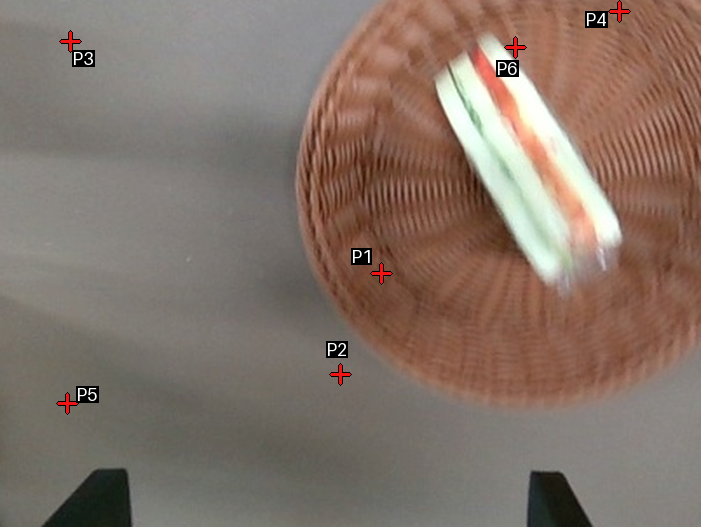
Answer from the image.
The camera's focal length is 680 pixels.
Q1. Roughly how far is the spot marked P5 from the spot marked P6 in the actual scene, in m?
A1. 0.431 meters

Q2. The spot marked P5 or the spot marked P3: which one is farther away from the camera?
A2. The spot marked P5

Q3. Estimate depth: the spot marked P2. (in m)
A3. 0.519 meters

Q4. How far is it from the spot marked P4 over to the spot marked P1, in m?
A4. 0.223 meters

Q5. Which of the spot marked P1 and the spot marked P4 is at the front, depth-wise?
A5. The spot marked P4

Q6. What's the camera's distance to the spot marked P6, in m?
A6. 0.419 meters

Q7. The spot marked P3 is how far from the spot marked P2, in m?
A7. 0.299 meters

